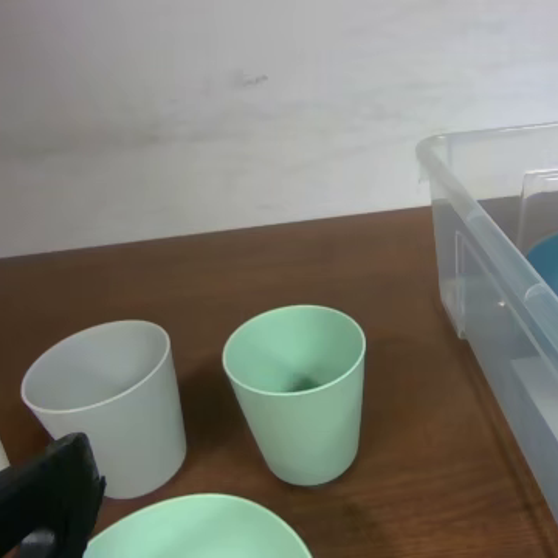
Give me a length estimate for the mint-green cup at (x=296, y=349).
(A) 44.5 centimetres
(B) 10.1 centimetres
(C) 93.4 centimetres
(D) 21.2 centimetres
B
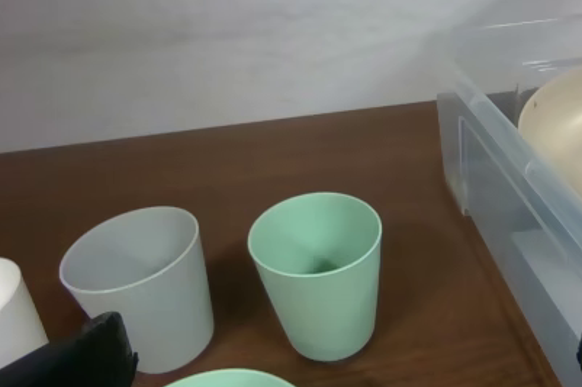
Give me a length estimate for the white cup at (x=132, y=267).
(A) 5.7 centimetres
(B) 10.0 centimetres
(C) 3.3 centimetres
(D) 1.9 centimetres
B
